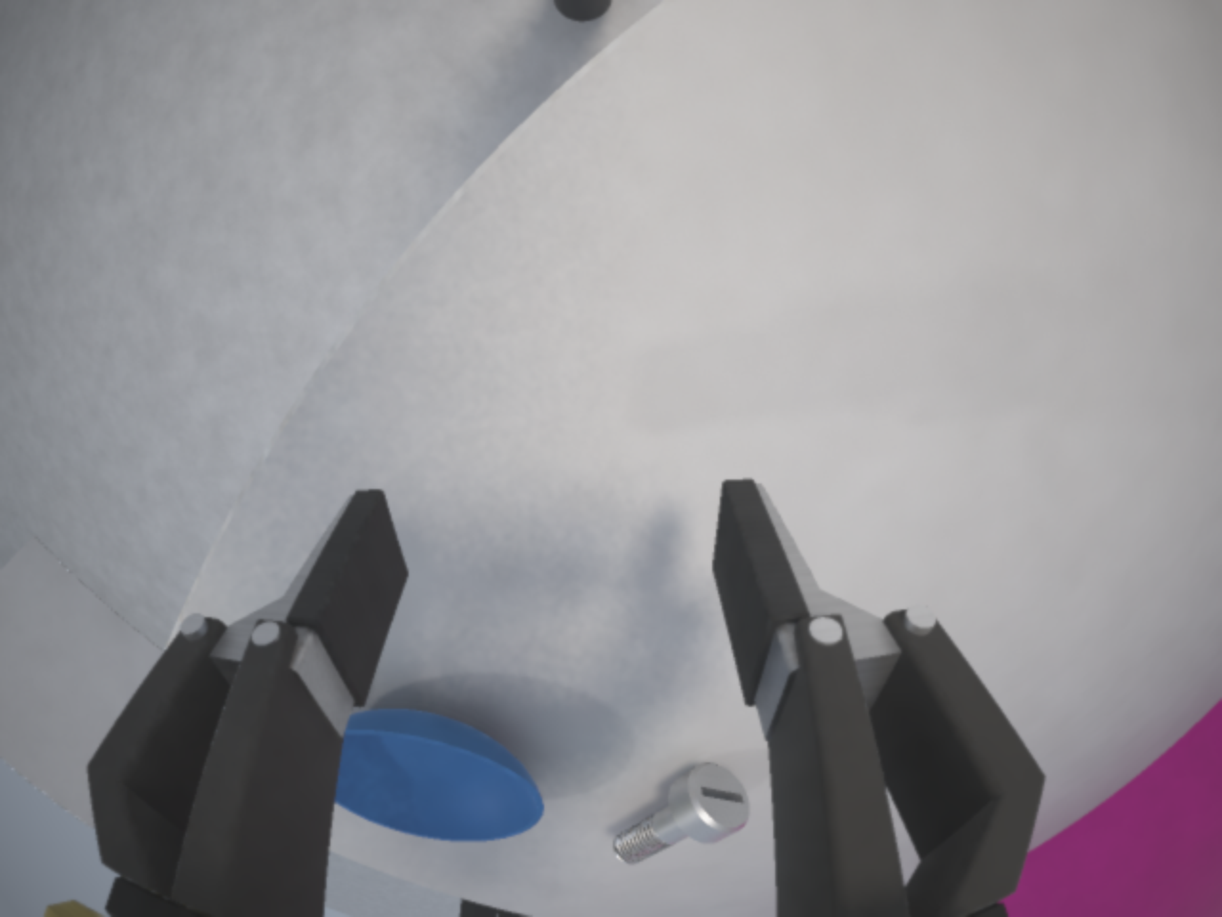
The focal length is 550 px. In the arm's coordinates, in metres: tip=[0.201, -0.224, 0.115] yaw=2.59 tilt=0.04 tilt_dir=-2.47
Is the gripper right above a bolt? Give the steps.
Bolt: pixel (690, 814)
Spot straight below the gripper: (561, 432)
Offset right in the image ≈ 0.043 m
Offset up in the image ≈ -0.171 m
Image right, in the arm's axes = (cos(yaw), sin(yaw)) = (cos(2.59), sin(2.59)) = (-0.852, 0.524)
Image up, in the arm's axes = (-sin(yaw), cos(yaw)) = (-0.524, -0.852)
Move = offset right · image right + offset up · image up = 0.043 · (-0.852, 0.524) + (-0.171) · (-0.524, -0.852) = (0.053, 0.168) m
New position = tip + move = (0.201, -0.224) + (0.053, 0.168) = (0.254, -0.056) m
Distance to move = √(0.053² + 0.168²) = 0.176 m
Lined up (within 0.02 m)? 0.176 ≥ 0.02, so no
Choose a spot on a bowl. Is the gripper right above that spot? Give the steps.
Bowl: pixel (434, 778)
Spot straight below the gripper: (561, 432)
Offset right in the image ≈ -0.076 m
Offset up in the image ≈ -0.180 m
Image right, in the arm's axes = (cos(yaw), sin(yaw)) = (cos(2.59), sin(2.59)) = (-0.852, 0.524)
Image up, in the arm's axes = (-sin(yaw), cos(yaw)) = (-0.524, -0.852)
Move = offset right · image right + offset up · image up = -0.076 · (-0.852, 0.524) + (-0.180) · (-0.524, -0.852) = (0.159, 0.114) m
New position = tip + move = (0.201, -0.224) + (0.159, 0.114) = (0.360, -0.110) m
Distance to move = √(0.159² + 0.114²) = 0.196 m
Lined up (within 0.02 m)? 0.196 ≥ 0.02, so no
